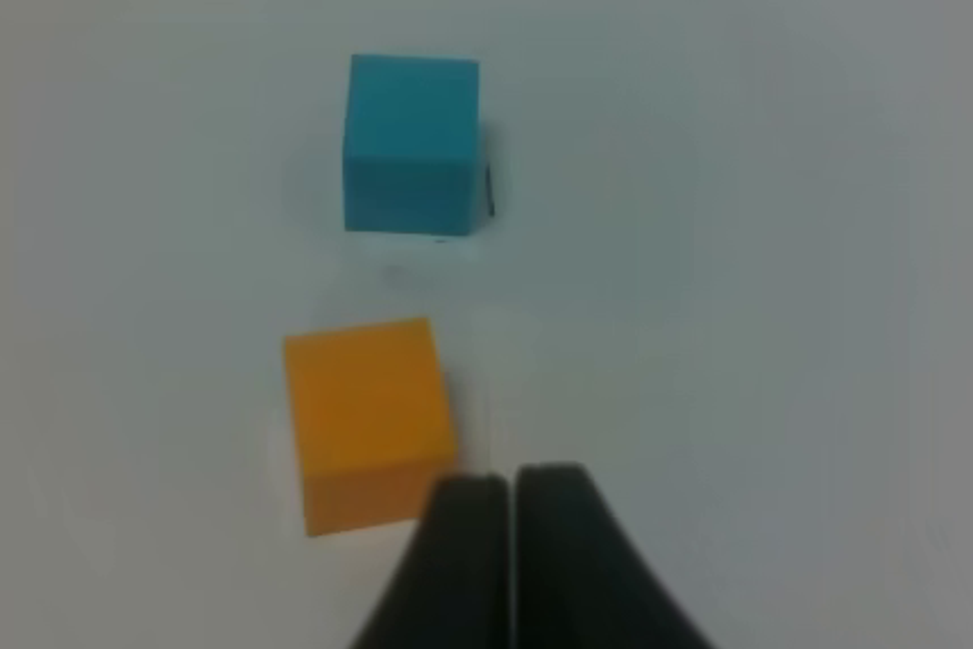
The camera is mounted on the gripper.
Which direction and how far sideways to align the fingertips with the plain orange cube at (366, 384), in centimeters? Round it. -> 2 centimeters to the left.
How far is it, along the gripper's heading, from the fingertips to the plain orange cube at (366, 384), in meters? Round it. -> 0.22 meters.
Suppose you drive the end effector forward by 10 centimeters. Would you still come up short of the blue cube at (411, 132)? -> Yes.
